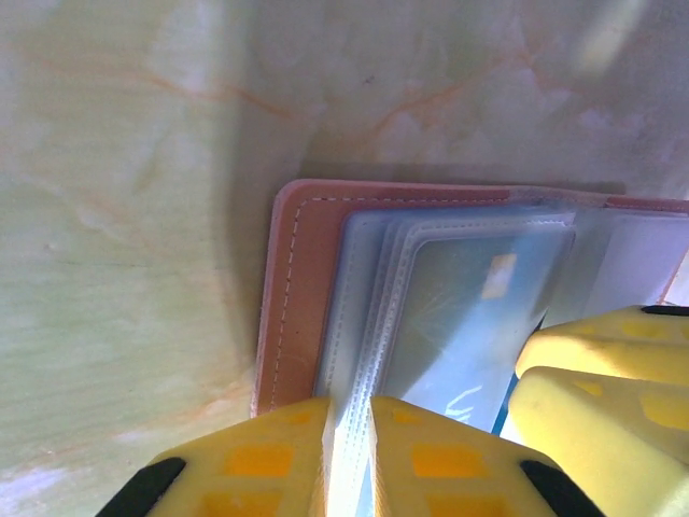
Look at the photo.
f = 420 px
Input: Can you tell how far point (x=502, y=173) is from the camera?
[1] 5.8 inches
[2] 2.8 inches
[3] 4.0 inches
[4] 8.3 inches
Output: 3
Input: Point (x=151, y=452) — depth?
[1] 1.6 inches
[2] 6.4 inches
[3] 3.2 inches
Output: 3
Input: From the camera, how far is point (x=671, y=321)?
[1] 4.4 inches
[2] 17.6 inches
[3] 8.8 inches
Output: 1
